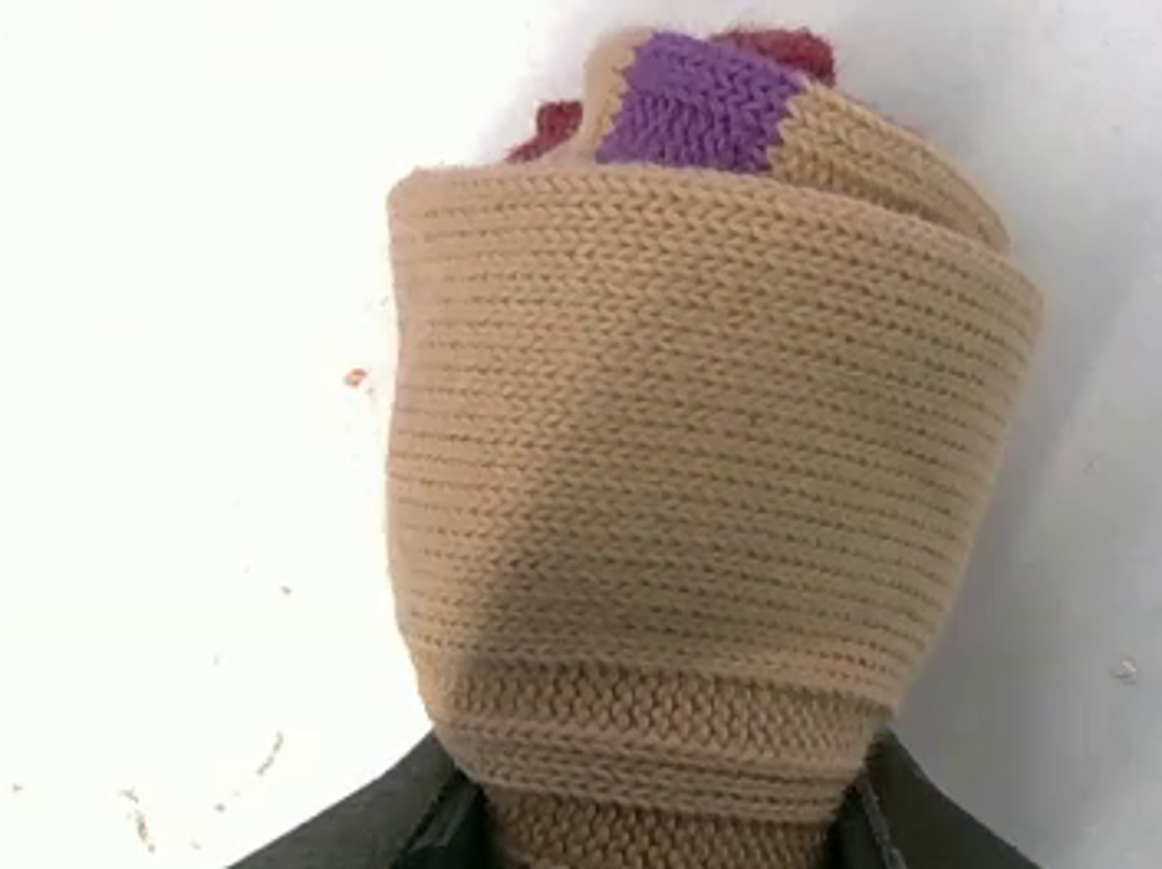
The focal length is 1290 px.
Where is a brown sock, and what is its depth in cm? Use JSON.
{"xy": [715, 347], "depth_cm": 9.4}
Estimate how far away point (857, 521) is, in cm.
10.2
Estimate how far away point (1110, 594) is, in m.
0.155
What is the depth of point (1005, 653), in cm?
15.6
